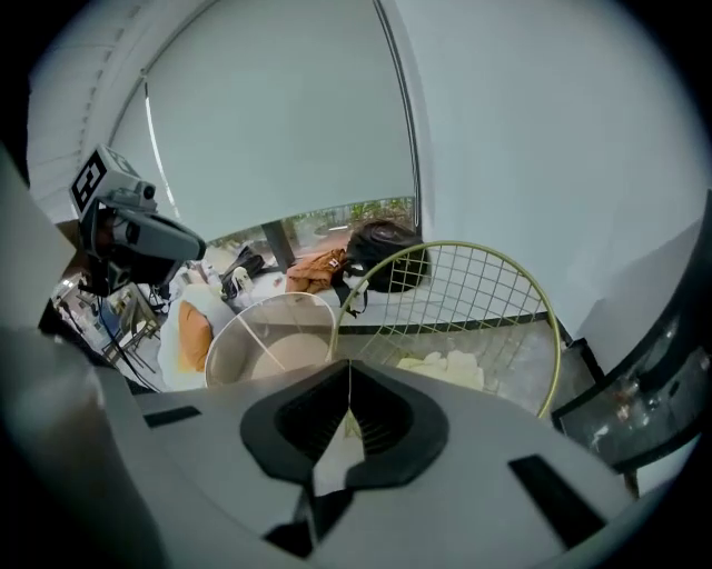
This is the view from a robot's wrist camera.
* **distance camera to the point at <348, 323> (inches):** 41
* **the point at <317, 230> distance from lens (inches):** 48
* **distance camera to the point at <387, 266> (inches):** 27
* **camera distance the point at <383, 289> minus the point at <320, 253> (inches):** -10
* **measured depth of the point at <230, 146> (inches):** 26
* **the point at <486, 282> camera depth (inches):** 29
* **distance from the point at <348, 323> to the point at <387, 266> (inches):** 20
